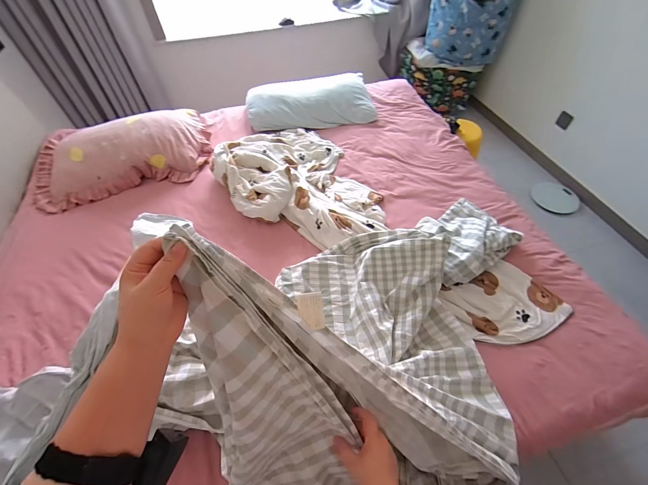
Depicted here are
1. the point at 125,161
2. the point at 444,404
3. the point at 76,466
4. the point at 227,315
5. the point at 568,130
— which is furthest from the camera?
the point at 568,130

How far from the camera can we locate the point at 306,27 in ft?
7.699

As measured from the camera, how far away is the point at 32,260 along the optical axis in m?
1.034

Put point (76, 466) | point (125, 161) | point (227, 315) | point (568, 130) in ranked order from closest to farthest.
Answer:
point (76, 466), point (227, 315), point (125, 161), point (568, 130)

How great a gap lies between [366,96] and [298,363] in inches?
60.73

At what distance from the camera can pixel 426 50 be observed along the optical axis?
232.0 centimetres

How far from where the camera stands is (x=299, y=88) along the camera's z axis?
1665 millimetres

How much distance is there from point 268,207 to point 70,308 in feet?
2.340

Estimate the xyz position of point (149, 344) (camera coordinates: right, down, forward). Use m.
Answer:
(-0.177, 0.104, 0.311)

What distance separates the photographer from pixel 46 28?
1696mm

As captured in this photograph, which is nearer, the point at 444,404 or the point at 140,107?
the point at 444,404

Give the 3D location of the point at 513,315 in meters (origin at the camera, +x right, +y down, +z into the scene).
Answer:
(0.570, 0.222, 0.928)

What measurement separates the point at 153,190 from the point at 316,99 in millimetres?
908

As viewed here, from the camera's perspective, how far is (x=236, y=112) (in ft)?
5.637

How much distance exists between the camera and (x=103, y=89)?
1960mm

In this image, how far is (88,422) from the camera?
0.910ft

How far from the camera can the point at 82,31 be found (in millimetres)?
1771

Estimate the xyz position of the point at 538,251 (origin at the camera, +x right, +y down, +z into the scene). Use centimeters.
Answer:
(75.2, 3.1, 107.8)

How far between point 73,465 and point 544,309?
1107mm

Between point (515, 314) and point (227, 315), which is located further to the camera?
point (515, 314)

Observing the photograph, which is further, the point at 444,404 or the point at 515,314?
the point at 515,314

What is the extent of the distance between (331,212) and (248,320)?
0.759m

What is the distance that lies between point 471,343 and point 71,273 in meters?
1.276
